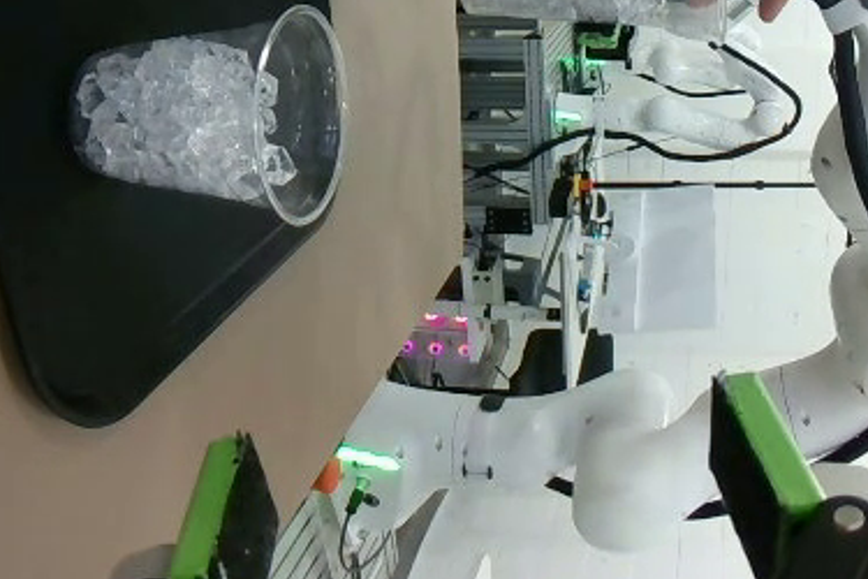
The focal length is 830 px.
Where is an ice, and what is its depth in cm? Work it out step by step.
Position in the image: (167, 107)
Edge pixels: (175, 189), (201, 40)
Apparent size = sqrt((201 - 175)^2 + (189 - 40)^2) = 151 px
Actual size ≈ 6.4 cm
Distance from the camera = focal length * actual size / apparent size = 830 * 6.4 / 151 = 35.2 cm
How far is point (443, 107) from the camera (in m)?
0.92
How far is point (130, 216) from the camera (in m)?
0.40
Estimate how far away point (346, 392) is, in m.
0.70
